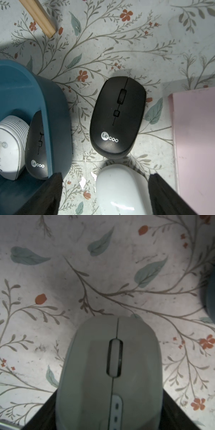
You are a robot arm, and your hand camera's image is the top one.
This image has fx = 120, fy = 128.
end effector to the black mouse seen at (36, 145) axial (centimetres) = 7
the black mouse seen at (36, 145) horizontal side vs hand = left
